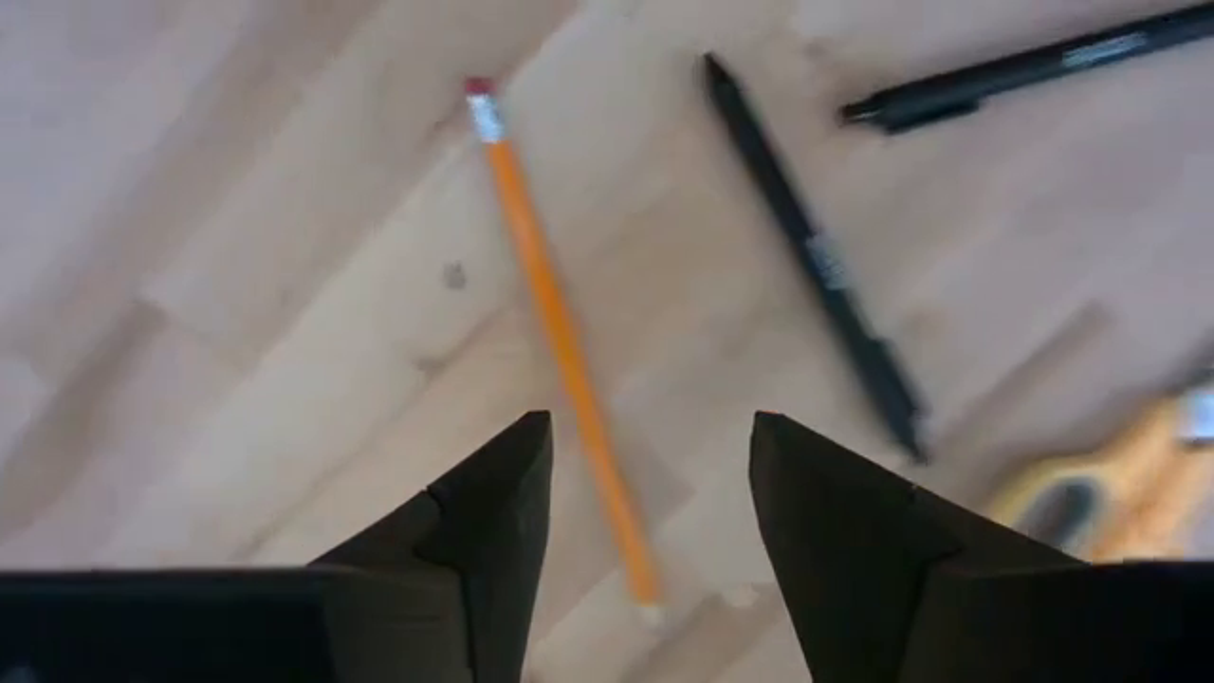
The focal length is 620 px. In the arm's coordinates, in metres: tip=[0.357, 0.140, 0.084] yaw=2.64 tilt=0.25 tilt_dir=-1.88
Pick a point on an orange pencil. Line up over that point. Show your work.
Orange pencil: at (562, 346)
Where the gripper would land: (651, 359)
Offset right in the picture ≈ -0.027 m
Offset up in the picture ≈ 0.004 m
Picture right, in the arm's axes = (cos(yaw), sin(yaw)) = (cos(2.64), sin(2.64)) = (-0.877, 0.481)
Picture up, in the arm's axes = (-sin(yaw), cos(yaw)) = (-0.481, -0.877)
Move = offset right × picture right + offset up × picture up = -0.027 × (-0.877, 0.481) + 0.004 × (-0.481, -0.877) = (0.022, -0.016) m
Goal = tip + move = (0.357, 0.140) + (0.022, -0.016) = (0.379, 0.124) m
Distance to move = √(0.022² + (-0.016)²) = 0.027 m
Lined up before moving (within 0.02 m)? 0.027 ≥ 0.02, so no
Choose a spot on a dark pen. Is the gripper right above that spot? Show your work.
Dark pen: at (816, 251)
Where the gripper would land: (651, 359)
Offset right in the picture ≈ 0.051 m
Offset up in the picture ≈ 0.035 m
Picture right, in the arm's axes = (cos(yaw), sin(yaw)) = (cos(2.64), sin(2.64)) = (-0.877, 0.481)
Picture up, in the arm's axes = (-sin(yaw), cos(yaw)) = (-0.481, -0.877)
Move = offset right × picture right + offset up × picture up = 0.051 × (-0.877, 0.481) + 0.035 × (-0.481, -0.877) = (-0.062, -0.006) m
Goal = tip + move = (0.357, 0.140) + (-0.062, -0.006) = (0.295, 0.134) m
Distance to move = √((-0.062)² + (-0.006)²) = 0.062 m
Lined up (within 0.02 m)? 0.062 ≥ 0.02, so no
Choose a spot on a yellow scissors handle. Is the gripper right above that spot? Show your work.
Yellow scissors handle: at (1120, 479)
Where the gripper would land: (651, 359)
Offset right in the picture ≈ 0.151 m
Offset up in the picture ≈ -0.038 m
Picture right, in the arm's axes = (cos(yaw), sin(yaw)) = (cos(2.64), sin(2.64)) = (-0.877, 0.481)
Picture up, in the arm's axes = (-sin(yaw), cos(yaw)) = (-0.481, -0.877)
Move = offset right × picture right + offset up × picture up = 0.151 × (-0.877, 0.481) + (-0.038) × (-0.481, -0.877) = (-0.114, 0.106) m
Goal = tip + move = (0.357, 0.140) + (-0.114, 0.106) = (0.243, 0.246) m
Distance to move = √((-0.114)² + 0.106²) = 0.156 m
Lined up (within 0.02 m)? 0.156 ≥ 0.02, so no
